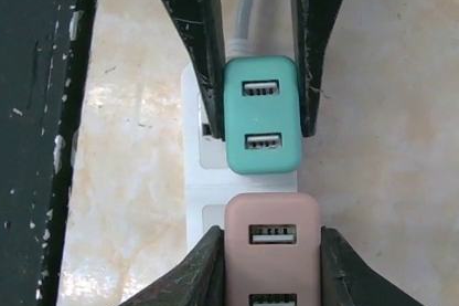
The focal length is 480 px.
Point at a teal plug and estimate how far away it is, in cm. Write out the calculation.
Position in the image: (260, 84)
Edges: (259, 57), (265, 174)
Span in the image = sqrt((265 - 259)^2 + (174 - 57)^2) = 117 px
Physical span: about 3.9 cm
Depth = focal length * physical span / span in the image = 480 * 3.9 / 117 = 16.0 cm
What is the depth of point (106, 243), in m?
0.236
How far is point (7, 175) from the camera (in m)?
0.234
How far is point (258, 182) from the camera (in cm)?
20.6
